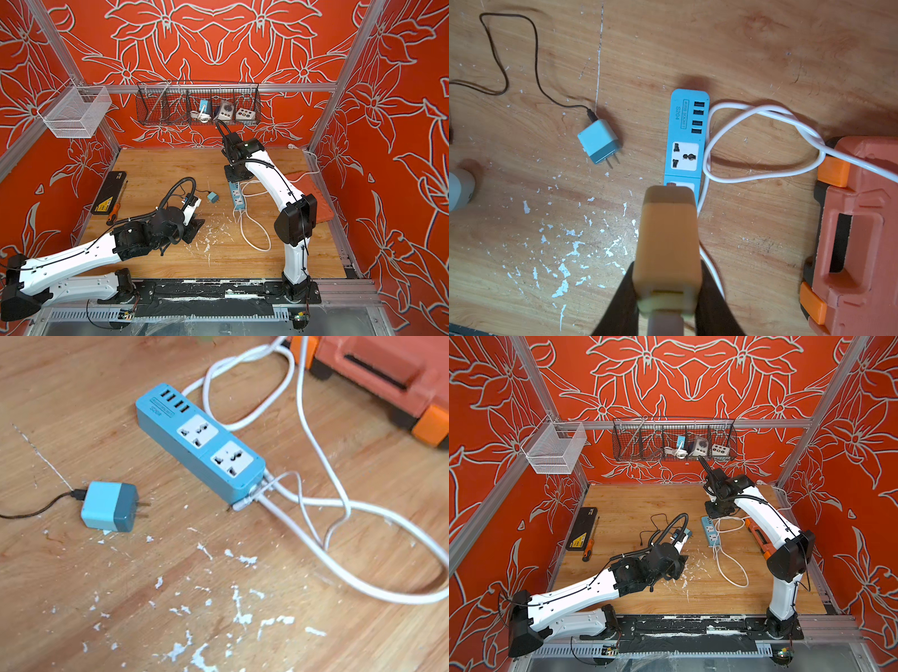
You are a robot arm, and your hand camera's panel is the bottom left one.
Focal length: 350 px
Width-wise, the charger near (107, 505) comes in at 5cm.
Looking at the toolcase near (405, 344) and the charger near (107, 505), what sits nearer the lens is the charger.
